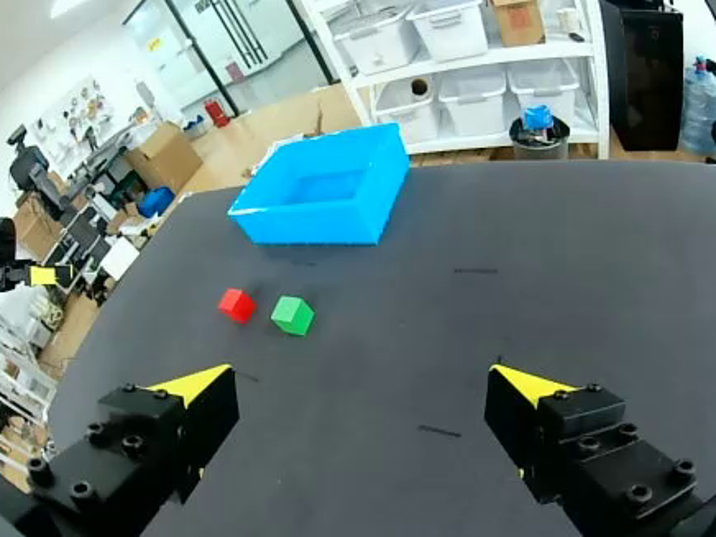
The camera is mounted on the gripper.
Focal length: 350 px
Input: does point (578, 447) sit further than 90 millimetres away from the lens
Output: no
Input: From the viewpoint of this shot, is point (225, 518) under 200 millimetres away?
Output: no
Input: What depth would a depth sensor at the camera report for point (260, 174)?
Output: It's about 523 millimetres away.
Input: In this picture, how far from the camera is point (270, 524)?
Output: Close to 242 millimetres.
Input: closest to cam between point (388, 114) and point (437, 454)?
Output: Going with point (437, 454).
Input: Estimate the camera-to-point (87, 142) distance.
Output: Looks like 3263 millimetres.
